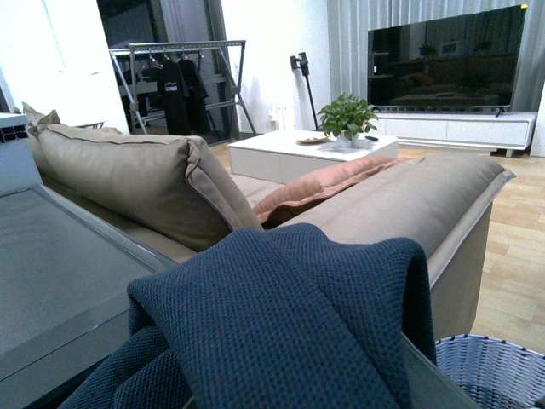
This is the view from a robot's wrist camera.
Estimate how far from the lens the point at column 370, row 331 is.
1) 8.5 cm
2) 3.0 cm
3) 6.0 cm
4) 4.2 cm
3) 6.0 cm
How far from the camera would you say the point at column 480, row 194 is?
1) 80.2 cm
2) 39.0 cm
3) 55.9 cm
1) 80.2 cm
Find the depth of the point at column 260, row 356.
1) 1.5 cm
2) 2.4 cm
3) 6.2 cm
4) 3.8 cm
3) 6.2 cm
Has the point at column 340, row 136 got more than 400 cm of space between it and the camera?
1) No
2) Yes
1) No
